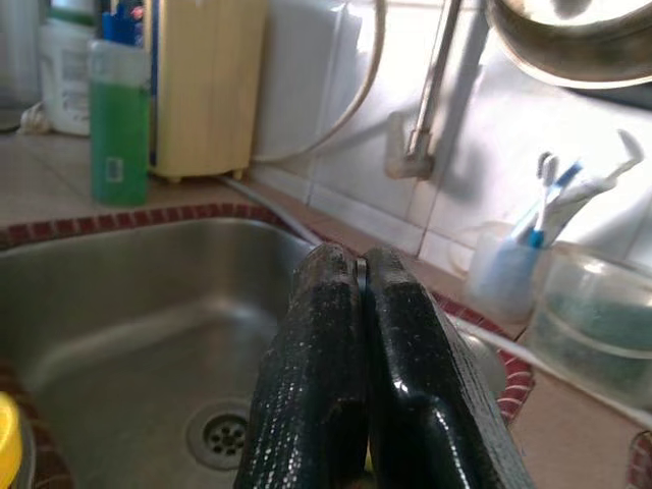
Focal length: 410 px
In this image, the depth of the point at 634,419 is roughly 29.1 cm.
The point at 259,265 has a depth from the camera of 54.6 cm.
The photo places the point at 540,166 at a depth of 32.5 cm.
The z-distance from the camera to the point at 609,247 is 37.7 cm.
